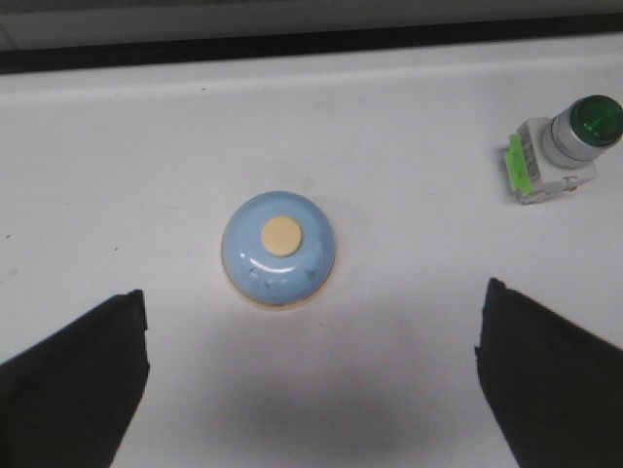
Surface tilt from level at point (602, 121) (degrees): 12
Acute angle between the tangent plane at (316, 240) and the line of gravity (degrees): 65
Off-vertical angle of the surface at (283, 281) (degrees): 60
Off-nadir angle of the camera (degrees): 15
